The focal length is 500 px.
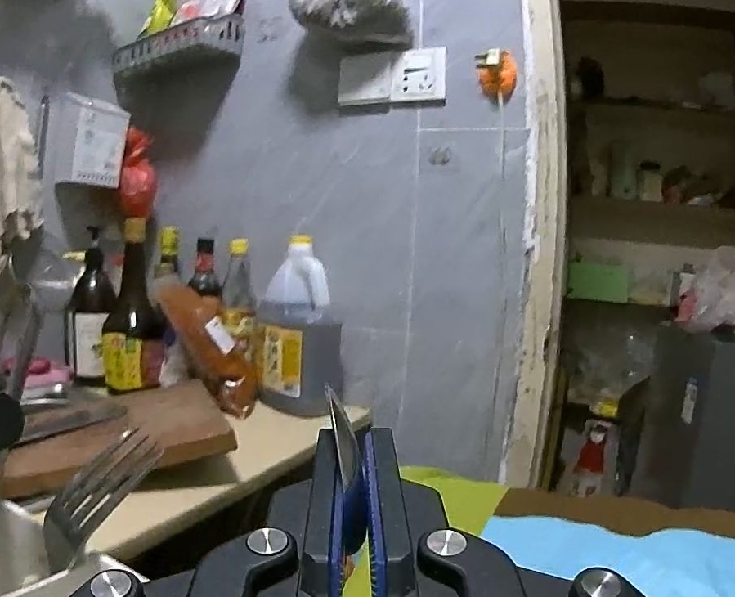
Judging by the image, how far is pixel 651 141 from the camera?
1.669 metres

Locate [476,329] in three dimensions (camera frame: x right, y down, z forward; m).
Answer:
(0.150, 0.043, 0.684)

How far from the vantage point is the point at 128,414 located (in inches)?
20.60

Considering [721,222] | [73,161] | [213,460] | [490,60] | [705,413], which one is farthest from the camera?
[721,222]

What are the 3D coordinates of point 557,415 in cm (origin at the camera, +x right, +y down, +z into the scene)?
(62.7, 38.1, 154.3)

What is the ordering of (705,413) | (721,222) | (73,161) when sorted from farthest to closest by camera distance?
(721,222) > (705,413) > (73,161)

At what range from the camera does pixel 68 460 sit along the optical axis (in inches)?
15.21

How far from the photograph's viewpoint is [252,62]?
0.816 m

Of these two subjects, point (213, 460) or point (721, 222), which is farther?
point (721, 222)

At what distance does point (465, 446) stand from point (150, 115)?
866mm

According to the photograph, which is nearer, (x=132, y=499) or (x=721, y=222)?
(x=132, y=499)

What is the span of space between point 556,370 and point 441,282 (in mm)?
219

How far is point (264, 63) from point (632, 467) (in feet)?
4.890

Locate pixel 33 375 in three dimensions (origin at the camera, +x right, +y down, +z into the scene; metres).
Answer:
(-0.543, 0.123, 0.683)

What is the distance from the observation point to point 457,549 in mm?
75

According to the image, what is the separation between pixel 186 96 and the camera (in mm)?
880

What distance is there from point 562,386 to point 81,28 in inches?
65.98

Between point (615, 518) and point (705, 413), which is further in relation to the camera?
point (705, 413)

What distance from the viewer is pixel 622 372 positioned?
5.533ft

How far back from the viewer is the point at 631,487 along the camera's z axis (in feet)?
4.348

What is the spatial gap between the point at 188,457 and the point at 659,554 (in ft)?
1.337

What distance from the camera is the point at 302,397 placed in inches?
26.65

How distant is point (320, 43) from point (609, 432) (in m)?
1.472
